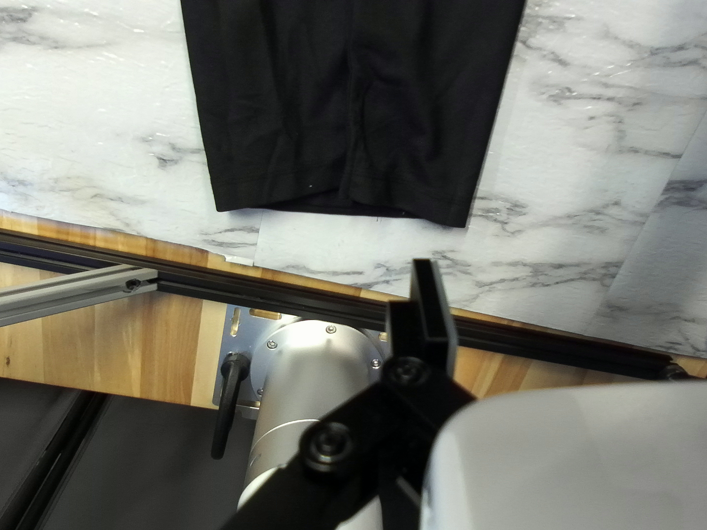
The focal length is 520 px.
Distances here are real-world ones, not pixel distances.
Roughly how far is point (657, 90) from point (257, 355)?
0.391 meters

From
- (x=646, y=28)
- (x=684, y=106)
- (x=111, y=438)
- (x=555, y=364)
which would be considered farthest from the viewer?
(x=111, y=438)

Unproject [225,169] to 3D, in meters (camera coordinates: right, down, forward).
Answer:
(-0.095, -0.071, 0.387)

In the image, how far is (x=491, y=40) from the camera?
0.352 m

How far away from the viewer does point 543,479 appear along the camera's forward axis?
6.7 centimetres

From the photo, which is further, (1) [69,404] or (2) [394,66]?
(1) [69,404]

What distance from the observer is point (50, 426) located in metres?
0.862

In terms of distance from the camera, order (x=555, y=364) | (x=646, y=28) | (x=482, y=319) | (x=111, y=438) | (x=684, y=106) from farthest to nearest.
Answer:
(x=111, y=438) > (x=555, y=364) > (x=482, y=319) > (x=684, y=106) > (x=646, y=28)

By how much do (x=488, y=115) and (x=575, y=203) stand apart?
0.109m

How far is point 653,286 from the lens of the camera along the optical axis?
453mm

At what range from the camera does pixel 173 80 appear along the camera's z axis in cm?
36.7

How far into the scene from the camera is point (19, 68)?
1.190 ft

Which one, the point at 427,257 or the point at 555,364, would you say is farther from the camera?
the point at 555,364

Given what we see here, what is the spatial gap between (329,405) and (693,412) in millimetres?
317

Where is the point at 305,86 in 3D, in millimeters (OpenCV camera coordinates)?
(-34, -127, 369)

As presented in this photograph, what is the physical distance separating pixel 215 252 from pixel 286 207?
0.246ft

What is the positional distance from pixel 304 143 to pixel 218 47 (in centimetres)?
8.5

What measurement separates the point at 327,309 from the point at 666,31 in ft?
1.076

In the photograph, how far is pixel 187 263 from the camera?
440 millimetres

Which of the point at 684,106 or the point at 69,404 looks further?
the point at 69,404

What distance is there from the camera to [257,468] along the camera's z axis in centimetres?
34.8

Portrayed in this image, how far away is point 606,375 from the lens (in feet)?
1.674

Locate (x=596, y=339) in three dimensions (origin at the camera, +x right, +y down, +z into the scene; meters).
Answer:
(0.228, 0.070, 0.479)
